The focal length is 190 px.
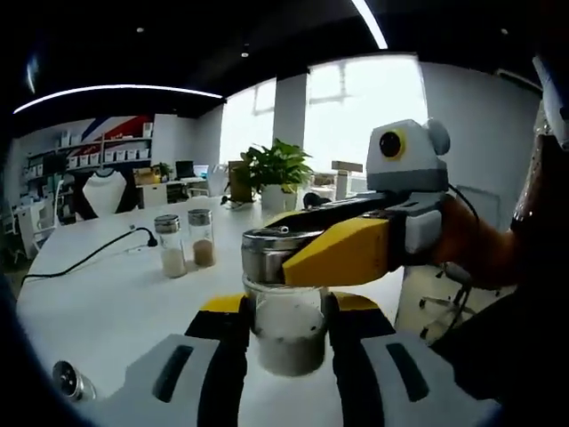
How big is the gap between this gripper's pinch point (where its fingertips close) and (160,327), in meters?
0.236

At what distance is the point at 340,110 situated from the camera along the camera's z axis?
228.5 centimetres

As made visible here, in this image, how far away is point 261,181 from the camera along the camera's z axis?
0.950 metres

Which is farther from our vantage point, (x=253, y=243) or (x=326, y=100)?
(x=326, y=100)

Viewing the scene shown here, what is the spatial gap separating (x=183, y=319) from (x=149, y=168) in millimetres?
3150

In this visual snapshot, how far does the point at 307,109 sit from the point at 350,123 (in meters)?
0.733

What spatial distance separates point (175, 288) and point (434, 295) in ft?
6.227

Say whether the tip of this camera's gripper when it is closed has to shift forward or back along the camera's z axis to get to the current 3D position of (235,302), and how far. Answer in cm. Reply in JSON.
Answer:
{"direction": "back", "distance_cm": 3.5}

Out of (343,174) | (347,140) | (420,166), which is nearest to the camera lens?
(420,166)

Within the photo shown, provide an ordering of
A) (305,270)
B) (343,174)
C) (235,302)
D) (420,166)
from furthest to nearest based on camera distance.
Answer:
(343,174) → (420,166) → (235,302) → (305,270)

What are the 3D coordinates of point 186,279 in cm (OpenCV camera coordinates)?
(-21.4, 13.9, 32.3)

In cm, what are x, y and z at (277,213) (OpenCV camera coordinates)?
(-6.2, 0.6, 92.1)

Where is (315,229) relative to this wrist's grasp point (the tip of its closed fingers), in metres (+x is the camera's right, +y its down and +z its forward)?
(0.020, -0.038, 0.006)

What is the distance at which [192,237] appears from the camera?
0.370m

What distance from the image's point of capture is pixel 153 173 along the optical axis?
2.312m

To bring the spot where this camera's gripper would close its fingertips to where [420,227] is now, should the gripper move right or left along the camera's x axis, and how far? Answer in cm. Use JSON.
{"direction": "right", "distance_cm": 7.0}

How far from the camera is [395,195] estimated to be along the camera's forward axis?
148 mm

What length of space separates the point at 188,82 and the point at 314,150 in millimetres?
3055

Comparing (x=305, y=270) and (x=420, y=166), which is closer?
(x=305, y=270)

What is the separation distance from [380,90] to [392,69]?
390mm

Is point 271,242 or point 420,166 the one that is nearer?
point 271,242

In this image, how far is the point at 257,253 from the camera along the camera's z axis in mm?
80

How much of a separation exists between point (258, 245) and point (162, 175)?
335.5 cm

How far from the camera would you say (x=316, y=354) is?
0.081 m

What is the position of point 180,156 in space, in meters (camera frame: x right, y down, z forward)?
(-3.040, -1.543, 4.394)

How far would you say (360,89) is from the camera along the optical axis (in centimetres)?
203.5

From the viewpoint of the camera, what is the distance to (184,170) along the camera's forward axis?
2.906 m
